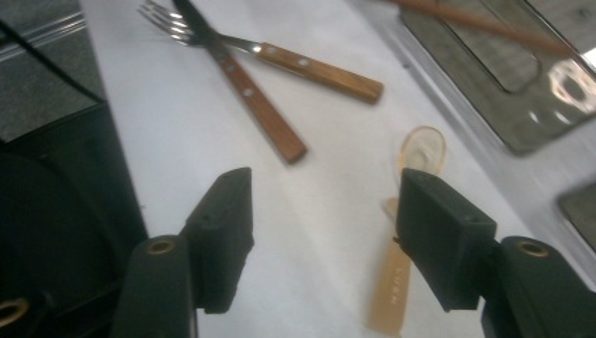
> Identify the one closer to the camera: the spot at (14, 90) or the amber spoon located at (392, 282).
The amber spoon located at (392, 282) is closer.
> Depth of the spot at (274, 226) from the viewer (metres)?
It's about 0.198 metres away.
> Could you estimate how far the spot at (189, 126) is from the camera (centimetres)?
22.5 centimetres or so.
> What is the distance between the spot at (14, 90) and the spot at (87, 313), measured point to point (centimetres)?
That's roughly 118.7 centimetres.
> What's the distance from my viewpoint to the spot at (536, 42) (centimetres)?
I'd estimate 23.6 centimetres.
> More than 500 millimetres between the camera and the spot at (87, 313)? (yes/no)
no
